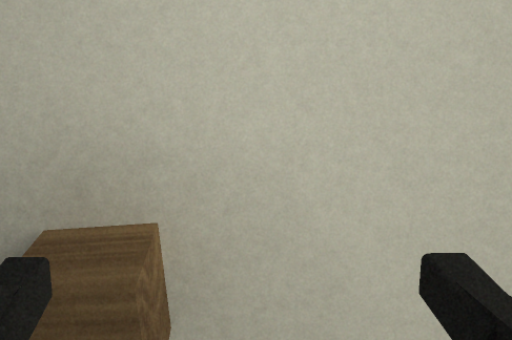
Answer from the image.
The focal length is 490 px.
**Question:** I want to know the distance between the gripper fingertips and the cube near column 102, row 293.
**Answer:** About 68 mm straight-line.

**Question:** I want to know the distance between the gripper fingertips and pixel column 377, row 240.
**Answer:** About 115 mm straight-line.

